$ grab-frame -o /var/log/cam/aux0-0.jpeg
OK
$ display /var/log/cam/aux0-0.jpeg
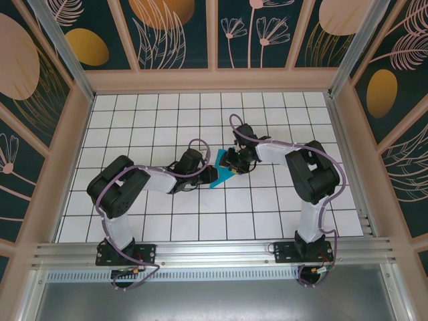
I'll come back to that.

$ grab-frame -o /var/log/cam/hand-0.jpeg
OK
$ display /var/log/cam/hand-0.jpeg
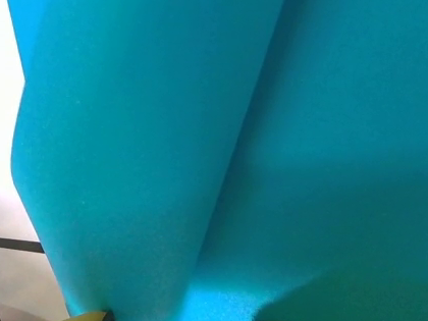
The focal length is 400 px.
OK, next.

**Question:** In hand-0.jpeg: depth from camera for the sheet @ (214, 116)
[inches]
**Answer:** 2.8 inches

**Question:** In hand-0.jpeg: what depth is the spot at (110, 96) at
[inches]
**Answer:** 3.0 inches

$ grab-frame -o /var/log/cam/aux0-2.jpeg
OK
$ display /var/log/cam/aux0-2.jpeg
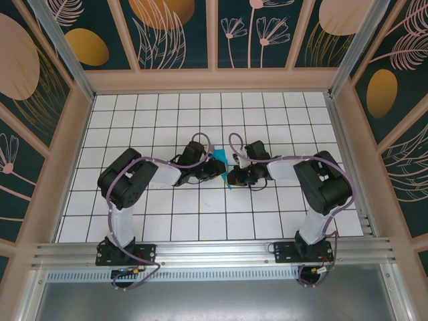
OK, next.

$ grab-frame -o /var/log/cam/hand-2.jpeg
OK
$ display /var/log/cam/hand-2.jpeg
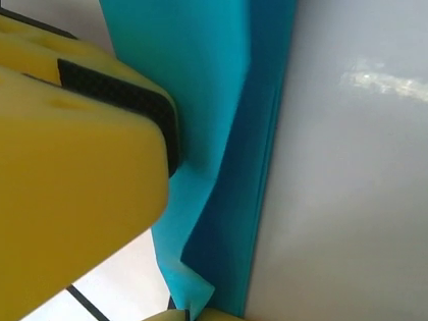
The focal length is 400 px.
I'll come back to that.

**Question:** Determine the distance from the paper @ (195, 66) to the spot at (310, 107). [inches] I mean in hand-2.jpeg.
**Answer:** 0.8 inches

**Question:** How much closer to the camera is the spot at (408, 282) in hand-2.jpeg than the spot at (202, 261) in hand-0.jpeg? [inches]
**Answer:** 1.0 inches

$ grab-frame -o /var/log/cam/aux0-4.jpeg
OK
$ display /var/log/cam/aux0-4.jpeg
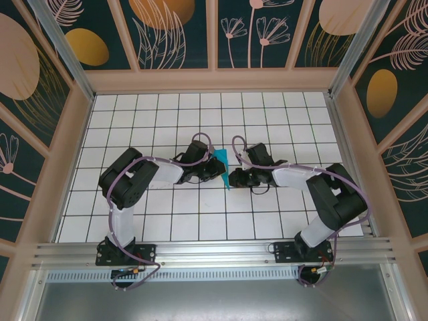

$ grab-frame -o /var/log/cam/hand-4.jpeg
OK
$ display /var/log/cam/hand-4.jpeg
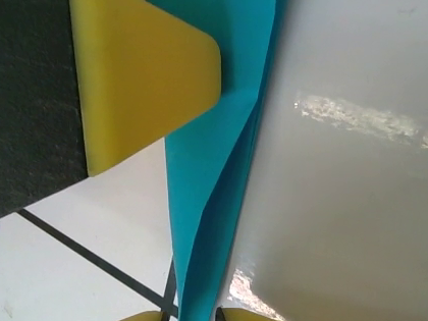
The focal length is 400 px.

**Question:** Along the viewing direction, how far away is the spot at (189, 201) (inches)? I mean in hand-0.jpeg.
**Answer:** 3.2 inches

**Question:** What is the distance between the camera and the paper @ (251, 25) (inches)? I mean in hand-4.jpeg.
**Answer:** 3.9 inches

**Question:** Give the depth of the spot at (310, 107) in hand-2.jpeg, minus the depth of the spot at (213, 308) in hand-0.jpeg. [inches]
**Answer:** -0.8 inches

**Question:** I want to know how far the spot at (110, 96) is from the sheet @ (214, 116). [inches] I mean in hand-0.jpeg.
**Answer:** 0.8 inches

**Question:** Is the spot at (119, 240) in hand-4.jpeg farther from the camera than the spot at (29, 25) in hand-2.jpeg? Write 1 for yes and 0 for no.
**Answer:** 1

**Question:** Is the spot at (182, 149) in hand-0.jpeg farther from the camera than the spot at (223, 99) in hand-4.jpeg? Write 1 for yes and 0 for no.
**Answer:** 0

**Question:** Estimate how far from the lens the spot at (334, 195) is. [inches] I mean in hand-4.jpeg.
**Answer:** 3.7 inches

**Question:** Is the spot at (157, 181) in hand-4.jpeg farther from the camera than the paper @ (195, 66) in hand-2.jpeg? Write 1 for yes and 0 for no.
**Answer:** 1

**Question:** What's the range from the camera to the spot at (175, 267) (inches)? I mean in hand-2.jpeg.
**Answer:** 3.3 inches

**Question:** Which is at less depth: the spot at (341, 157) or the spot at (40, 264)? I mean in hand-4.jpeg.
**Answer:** The spot at (341, 157)

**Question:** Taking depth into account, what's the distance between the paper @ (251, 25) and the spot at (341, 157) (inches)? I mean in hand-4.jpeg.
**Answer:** 1.5 inches

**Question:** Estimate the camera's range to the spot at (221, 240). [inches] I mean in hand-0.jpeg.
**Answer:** 3.3 inches

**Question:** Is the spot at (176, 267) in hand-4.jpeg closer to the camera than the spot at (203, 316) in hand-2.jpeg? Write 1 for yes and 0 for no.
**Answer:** 0

